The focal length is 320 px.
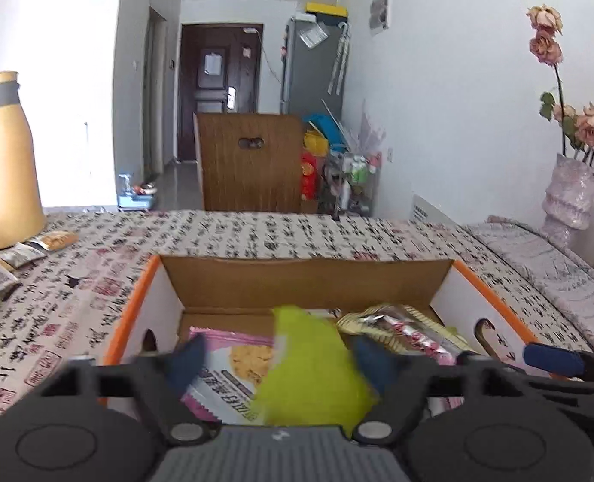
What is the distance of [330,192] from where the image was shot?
2.16 metres

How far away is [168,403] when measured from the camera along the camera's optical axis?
6.5 cm

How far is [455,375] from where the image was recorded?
8.0cm

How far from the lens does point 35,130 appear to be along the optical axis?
1.99 m

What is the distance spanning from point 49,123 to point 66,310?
274.5cm

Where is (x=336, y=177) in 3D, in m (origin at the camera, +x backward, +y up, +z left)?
(-2.198, 0.442, -0.275)

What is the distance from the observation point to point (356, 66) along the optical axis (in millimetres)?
2414

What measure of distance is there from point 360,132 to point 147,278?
93.41 inches

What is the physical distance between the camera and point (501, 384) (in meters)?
0.07

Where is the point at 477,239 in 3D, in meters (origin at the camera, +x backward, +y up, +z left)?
(-0.618, 0.008, -0.391)

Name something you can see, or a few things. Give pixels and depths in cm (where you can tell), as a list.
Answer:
- cardboard box [310, 272]: 31.7 cm
- blurred green packet [310, 379]

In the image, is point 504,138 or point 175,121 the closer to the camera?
point 504,138

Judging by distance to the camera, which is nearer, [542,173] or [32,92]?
[542,173]

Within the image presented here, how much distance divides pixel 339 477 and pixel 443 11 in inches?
67.81

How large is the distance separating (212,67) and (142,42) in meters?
1.60

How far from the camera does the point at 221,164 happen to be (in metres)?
1.05

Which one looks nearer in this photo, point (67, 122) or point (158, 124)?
point (67, 122)

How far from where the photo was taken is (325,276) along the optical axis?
1.058 feet
